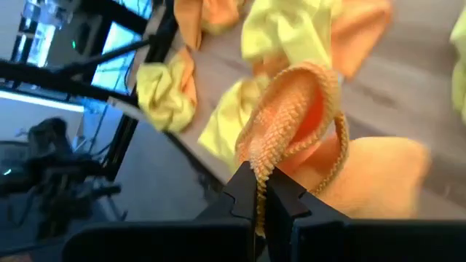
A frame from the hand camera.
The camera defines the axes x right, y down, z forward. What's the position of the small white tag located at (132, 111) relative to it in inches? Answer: [-11.5, -2.2, 25.9]
